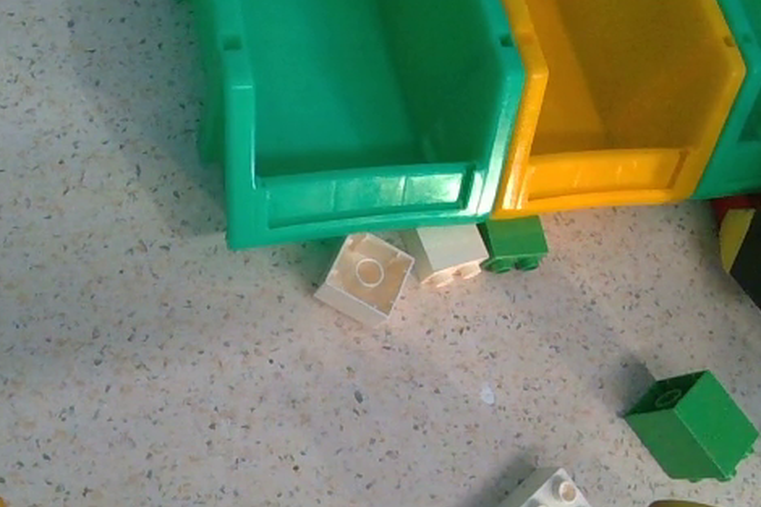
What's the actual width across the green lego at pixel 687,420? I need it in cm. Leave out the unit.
4.4

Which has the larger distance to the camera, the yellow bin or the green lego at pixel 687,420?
yellow bin

